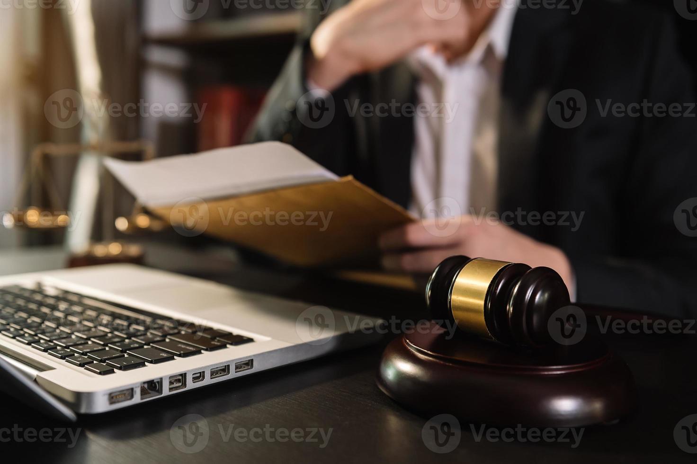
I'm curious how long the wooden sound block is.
Around 0.110 m

